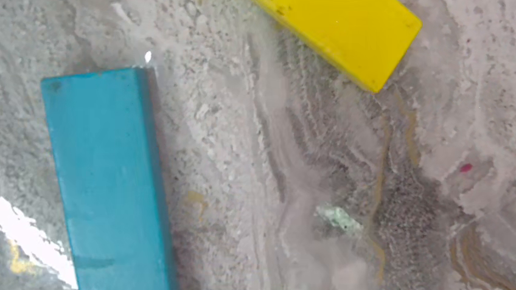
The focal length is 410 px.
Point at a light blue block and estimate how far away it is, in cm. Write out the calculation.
Position in the image: (101, 103)
Opposite edges: (66, 222), (166, 207)
Size in pixels = √((166 − 66)² + (222 − 207)²) = 101 px
Real size ≈ 3.1 cm
Distance = focal length × real size / size in pixels = 410 × 3.1 / 101 = 12.6 cm
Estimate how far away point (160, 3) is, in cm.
14.3
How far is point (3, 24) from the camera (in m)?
0.136
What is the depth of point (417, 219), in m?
0.165
